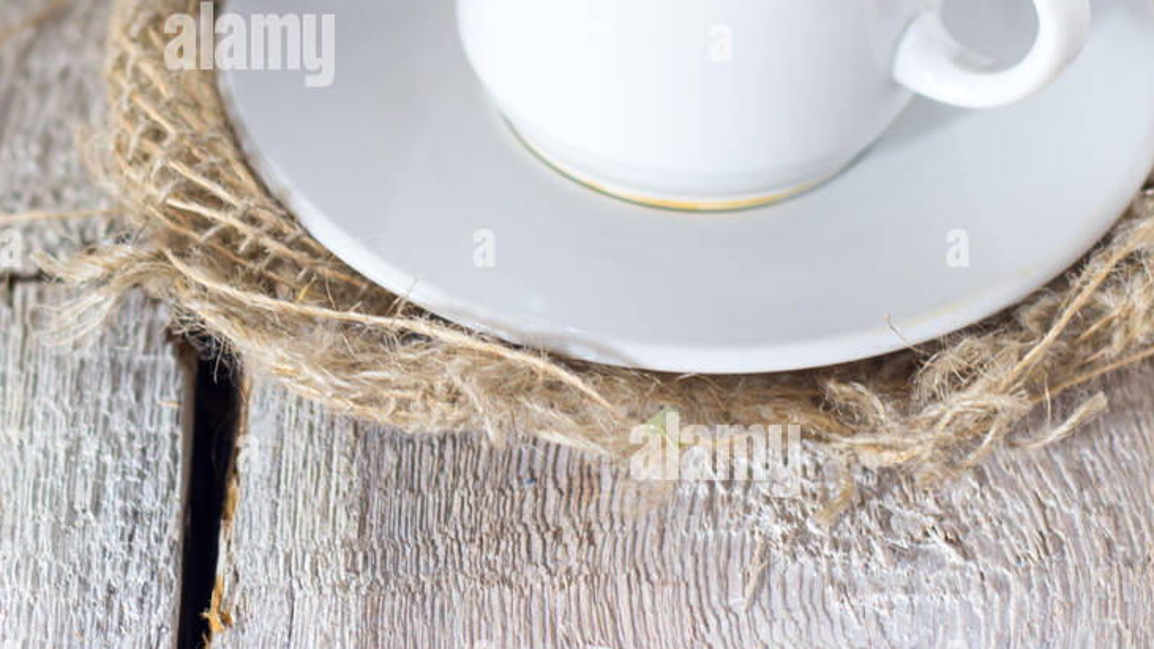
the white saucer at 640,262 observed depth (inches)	13.0
